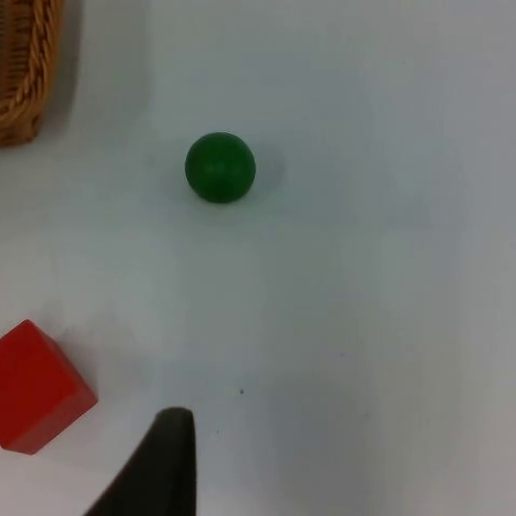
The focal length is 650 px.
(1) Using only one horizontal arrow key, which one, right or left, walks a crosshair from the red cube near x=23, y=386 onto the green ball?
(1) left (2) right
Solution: (2)
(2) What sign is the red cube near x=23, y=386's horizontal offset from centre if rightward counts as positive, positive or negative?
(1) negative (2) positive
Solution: (1)
